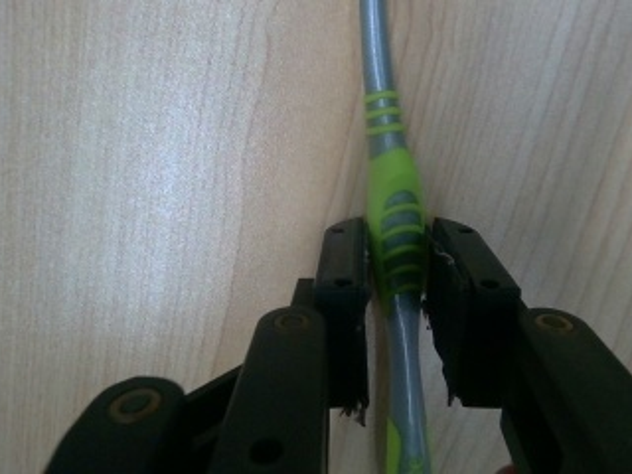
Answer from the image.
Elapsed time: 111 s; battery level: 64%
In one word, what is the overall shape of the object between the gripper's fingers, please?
Elongated
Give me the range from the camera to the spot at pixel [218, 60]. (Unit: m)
0.098m
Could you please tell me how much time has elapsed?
111 seconds
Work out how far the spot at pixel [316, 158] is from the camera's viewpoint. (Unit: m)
0.103m
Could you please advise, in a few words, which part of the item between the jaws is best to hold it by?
By its textured grip section.
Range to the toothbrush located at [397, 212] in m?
0.081m
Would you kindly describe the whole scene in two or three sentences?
A black two-fingered gripper is positioned around a slim grey and green handle, which looks like part of a toothbrush. The handle lies over a pale surface with a wood-grain pattern. A soft patch of light reflects off the surface on the left.
